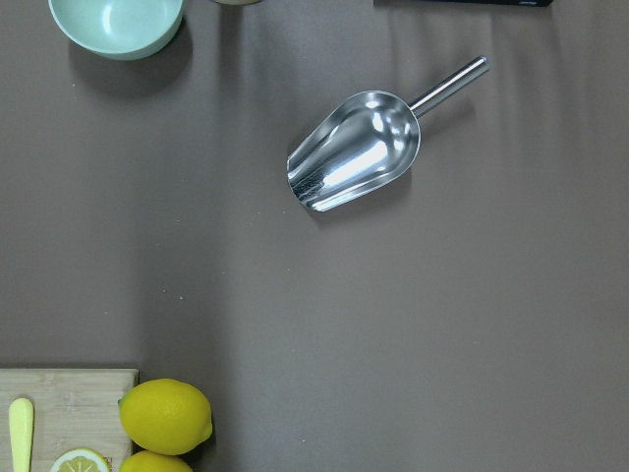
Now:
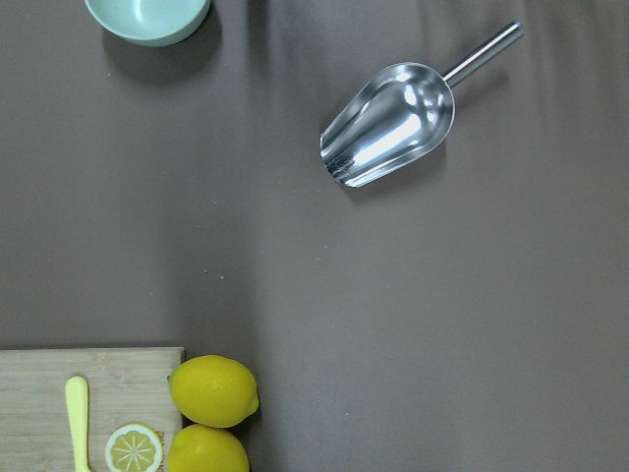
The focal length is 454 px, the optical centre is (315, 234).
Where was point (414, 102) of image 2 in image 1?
[381, 129]
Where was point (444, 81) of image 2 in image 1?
[411, 110]
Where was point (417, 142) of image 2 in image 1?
[383, 168]
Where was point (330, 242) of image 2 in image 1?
[294, 265]
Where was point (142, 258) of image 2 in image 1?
[98, 275]
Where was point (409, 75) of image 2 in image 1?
[377, 102]
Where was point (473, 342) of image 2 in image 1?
[433, 370]
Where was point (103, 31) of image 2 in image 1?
[70, 43]
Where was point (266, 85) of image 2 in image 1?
[235, 104]
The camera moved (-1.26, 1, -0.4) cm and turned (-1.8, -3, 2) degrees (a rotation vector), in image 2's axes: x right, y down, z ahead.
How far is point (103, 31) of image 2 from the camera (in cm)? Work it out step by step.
Match in image 1: (70, 43)
Lens distortion: small
With the camera's turn undone = (70, 43) rotated by (1.8, 3, -2) degrees = (90, 40)
Parallax in x = 90 - 103 = -13 px
Pixels from centre = 90 - 315 = -225 px
Depth = (focal length · move right - pixels from centre · move ahead) / parallax = (454 · (-1.26) - (-225) · (-0.4)) / (-13) = (-572.04 - 90) / (-13) = -662.04 / (-13) = 50.9 cm
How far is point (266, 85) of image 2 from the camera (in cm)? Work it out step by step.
Match in image 1: (235, 104)
Lens distortion: small
With the camera's turn undone = (235, 104) rotated by (1.8, 3, -2) degrees = (254, 92)
Parallax in x = 254 - 266 = -12 px
Pixels from centre = 254 - 315 = -61 px
Depth = (focal length · move right - pixels from centre · move ahead) / parallax = (454 · (-1.26) - (-61) · (-0.4)) / (-12) = (-572.04 - 24.4) / (-12) = -596.44 / (-12) = 49.7 cm
